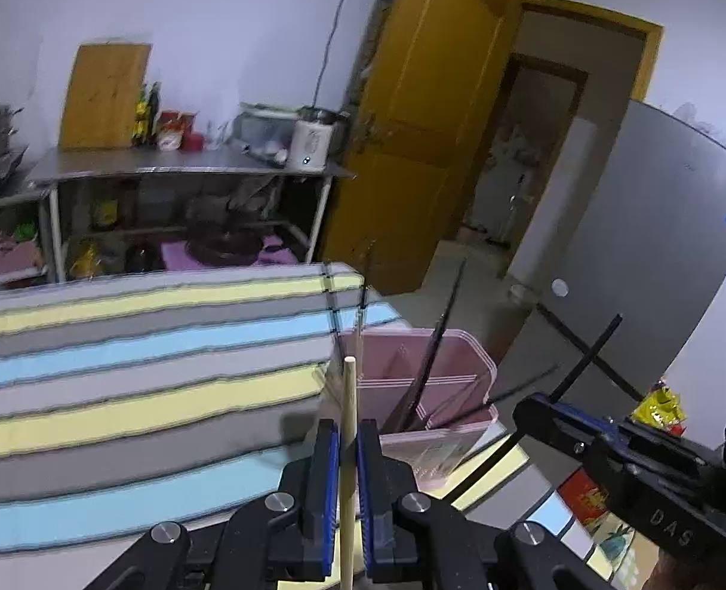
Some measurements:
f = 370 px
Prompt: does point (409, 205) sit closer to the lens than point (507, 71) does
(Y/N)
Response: Y

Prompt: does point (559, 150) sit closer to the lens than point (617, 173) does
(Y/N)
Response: N

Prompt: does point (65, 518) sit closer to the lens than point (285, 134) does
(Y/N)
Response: Y

